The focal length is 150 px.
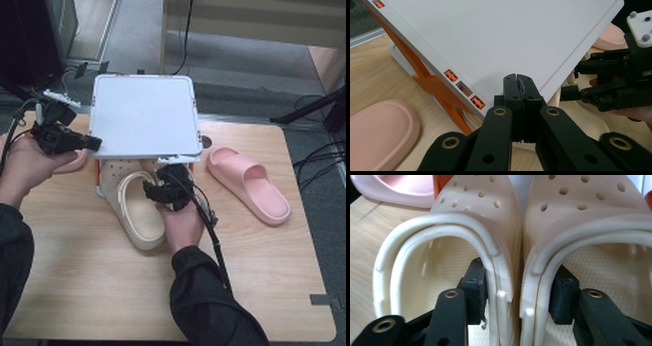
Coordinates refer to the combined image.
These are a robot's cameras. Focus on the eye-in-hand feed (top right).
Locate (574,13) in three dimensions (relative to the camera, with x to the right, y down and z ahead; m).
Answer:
(0.076, -0.074, 0.159)

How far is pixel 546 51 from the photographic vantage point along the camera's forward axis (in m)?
0.13

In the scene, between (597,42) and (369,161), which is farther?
(597,42)

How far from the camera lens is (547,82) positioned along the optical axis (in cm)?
12.3

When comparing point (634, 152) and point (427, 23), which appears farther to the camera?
point (427, 23)

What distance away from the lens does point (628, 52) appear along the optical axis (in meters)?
0.21

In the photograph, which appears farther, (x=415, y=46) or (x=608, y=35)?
(x=608, y=35)

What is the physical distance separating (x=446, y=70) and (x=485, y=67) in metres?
0.03

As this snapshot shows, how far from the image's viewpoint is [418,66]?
0.520 ft

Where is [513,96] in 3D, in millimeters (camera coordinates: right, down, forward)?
(7, 6, 80)

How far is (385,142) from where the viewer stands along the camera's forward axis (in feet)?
0.66

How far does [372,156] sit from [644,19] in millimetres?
353

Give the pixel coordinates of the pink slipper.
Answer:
(380, 131)

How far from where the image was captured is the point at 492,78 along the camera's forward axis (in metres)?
0.11

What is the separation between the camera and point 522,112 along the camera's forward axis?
7.9cm

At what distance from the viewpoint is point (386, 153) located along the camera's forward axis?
0.20 m

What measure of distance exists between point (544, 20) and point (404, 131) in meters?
0.22

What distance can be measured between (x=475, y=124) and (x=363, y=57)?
0.23 m
